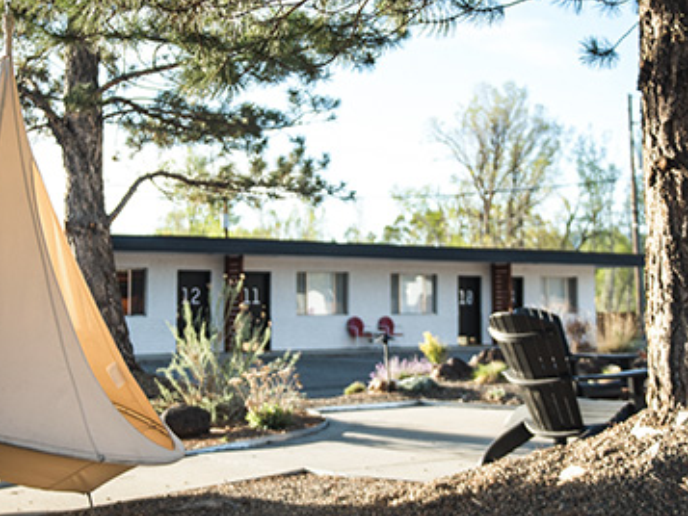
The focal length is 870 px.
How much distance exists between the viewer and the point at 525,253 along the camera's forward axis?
83.7 ft

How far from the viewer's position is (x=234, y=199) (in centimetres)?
1260

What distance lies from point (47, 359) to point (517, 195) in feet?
109

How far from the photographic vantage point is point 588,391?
22.8ft

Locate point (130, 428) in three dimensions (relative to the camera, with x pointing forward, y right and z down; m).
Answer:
(3.64, -0.89, 0.71)

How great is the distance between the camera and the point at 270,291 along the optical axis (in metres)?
23.0

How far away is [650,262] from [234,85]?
2880 mm

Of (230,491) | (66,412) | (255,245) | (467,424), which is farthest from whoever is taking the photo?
(255,245)

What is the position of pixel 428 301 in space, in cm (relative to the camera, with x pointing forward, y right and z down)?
(2587, 251, 128)

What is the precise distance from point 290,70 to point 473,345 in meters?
20.4

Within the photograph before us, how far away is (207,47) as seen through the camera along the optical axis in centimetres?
550

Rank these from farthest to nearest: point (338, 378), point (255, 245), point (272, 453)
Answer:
point (255, 245) > point (338, 378) > point (272, 453)

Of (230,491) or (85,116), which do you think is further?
(85,116)

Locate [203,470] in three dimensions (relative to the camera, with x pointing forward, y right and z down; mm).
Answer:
(6073, -981, 1481)

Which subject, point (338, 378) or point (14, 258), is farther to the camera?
point (338, 378)

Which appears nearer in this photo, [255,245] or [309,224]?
[255,245]

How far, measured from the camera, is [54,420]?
3.44m

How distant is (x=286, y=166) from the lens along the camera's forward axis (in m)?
12.2

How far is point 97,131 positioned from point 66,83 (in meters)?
0.66

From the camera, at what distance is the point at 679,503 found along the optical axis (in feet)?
11.0

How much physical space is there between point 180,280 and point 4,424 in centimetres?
1865

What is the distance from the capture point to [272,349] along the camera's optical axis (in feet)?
74.0

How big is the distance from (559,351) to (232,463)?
2707 millimetres
